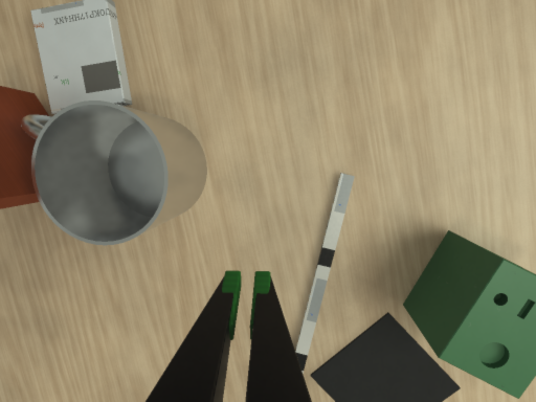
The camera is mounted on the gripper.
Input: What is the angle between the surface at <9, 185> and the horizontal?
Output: 90°
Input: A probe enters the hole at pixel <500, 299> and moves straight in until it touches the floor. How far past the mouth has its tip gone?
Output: 0.7 cm
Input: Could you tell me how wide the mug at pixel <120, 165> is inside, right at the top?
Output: 8.1 cm
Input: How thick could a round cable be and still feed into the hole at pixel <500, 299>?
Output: 0.8 cm
